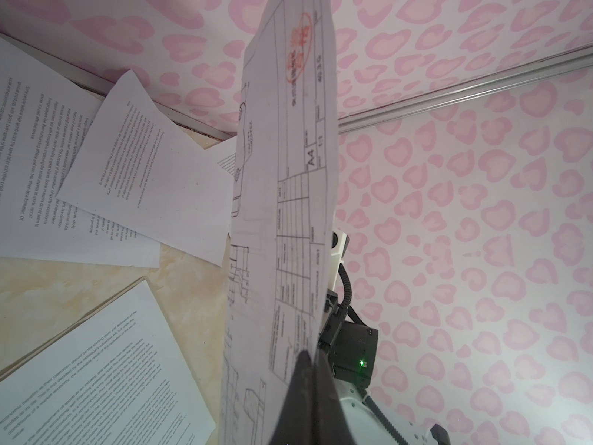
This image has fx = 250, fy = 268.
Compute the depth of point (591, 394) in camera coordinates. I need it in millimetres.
540 mm or so.

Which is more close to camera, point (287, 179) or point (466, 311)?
Point (287, 179), it seems.

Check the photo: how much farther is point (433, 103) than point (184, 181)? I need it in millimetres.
Roughly 108 mm.

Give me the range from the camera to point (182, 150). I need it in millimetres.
The depth is 496 mm.

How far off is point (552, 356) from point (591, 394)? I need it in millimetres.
Approximately 104 mm.

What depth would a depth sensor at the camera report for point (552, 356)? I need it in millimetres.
563 mm.

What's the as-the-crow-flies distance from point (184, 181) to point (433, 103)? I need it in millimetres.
I'd say 599 mm.

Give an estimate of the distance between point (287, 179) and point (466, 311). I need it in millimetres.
Estimated: 723 mm.

